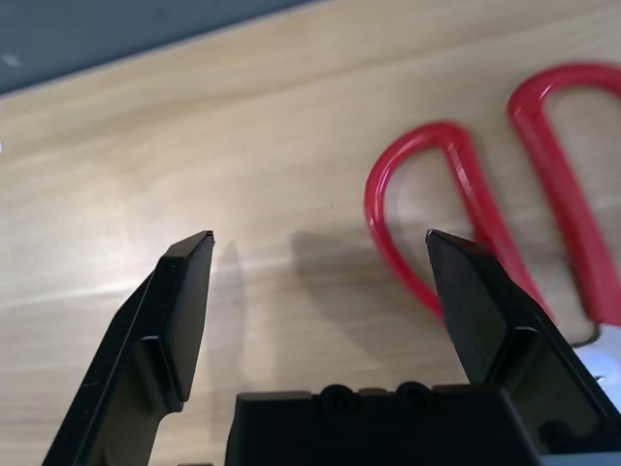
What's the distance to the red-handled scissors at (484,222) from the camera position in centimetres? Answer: 14.7 cm.
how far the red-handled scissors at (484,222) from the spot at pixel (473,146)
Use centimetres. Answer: 3.1 cm.
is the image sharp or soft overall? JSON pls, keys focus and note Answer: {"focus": "soft", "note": "the tabletop looks a bit blurry"}
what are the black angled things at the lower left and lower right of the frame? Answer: gripper fingers
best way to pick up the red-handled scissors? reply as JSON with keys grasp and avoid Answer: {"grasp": "close on one of the red handle loops", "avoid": "the metal blades"}
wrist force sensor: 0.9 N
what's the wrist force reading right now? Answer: The wrist force sensor reads 0.9 N.
